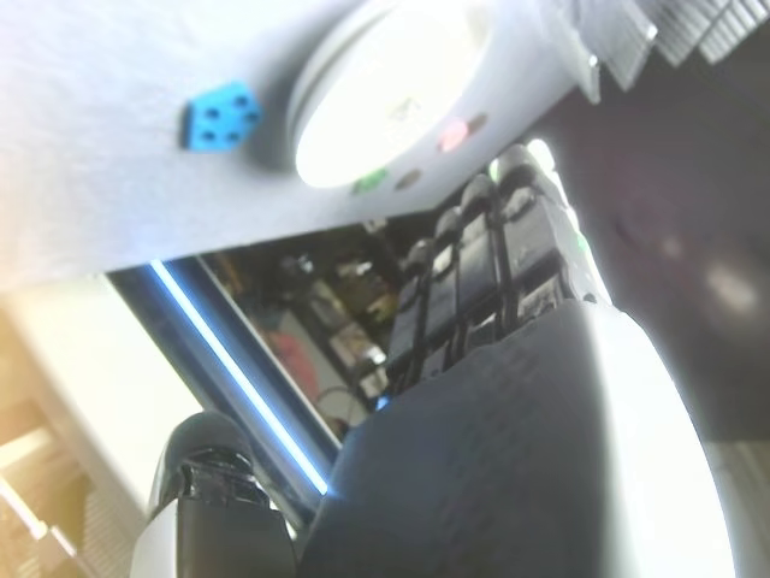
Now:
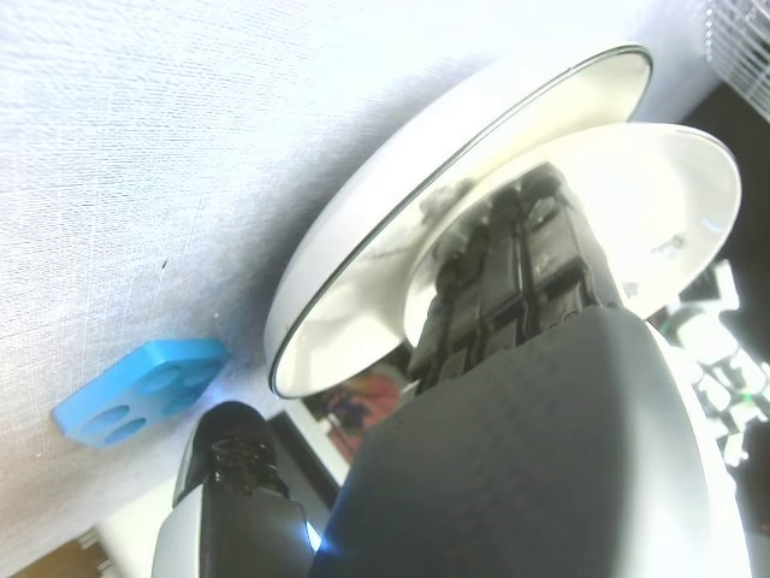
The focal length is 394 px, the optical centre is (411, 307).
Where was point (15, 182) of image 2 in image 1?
out of view
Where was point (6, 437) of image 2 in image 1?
[164, 97]
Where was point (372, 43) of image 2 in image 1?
out of view
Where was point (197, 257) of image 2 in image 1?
[268, 24]
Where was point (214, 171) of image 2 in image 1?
out of view
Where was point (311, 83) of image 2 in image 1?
out of view
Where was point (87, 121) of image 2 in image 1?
out of view
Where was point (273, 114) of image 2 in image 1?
out of view
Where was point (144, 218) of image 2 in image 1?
out of view
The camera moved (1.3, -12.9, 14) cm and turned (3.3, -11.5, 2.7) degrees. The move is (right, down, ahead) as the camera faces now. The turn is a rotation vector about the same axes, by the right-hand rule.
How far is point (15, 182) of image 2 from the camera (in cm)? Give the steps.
Same point in image 1: out of view, so can't triangulate
Depth: about 5.8 cm
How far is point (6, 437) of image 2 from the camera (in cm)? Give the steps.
Same point in image 1: (164, 97)
Lens distortion: too large to triangulate
Depth: about 10.0 cm
